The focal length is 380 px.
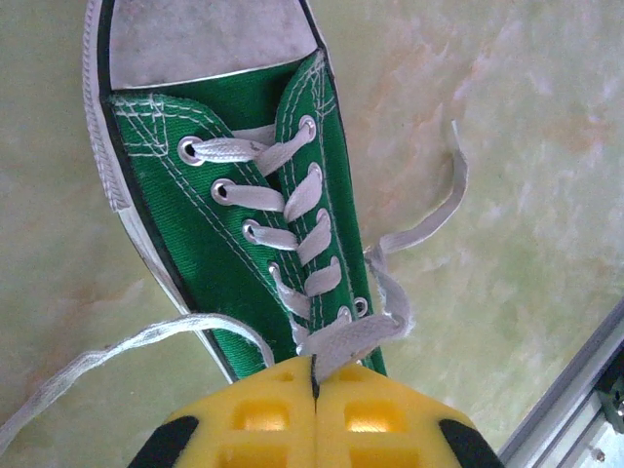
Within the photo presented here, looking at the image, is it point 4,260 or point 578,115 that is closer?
point 4,260

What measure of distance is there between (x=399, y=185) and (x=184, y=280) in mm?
124

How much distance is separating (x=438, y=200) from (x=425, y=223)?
0.64 inches

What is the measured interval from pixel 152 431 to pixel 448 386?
0.18 m

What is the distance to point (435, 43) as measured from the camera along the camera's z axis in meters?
0.20

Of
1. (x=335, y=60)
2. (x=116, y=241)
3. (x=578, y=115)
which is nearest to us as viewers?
(x=116, y=241)

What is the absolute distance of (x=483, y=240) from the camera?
0.798ft

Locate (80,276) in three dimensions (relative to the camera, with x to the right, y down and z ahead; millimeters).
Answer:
(-88, 16, 144)

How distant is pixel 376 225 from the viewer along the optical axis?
20.4 centimetres

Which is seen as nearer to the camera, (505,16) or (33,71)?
(33,71)

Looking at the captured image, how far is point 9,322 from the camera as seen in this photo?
136mm

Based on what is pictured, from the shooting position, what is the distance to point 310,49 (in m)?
0.13

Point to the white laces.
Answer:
(292, 195)

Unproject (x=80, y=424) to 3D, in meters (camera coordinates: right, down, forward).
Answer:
(-0.093, 0.076, 0.152)

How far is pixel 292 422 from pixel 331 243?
75 mm

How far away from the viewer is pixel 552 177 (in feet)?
0.88

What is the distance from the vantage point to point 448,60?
210 millimetres

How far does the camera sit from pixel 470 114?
223mm
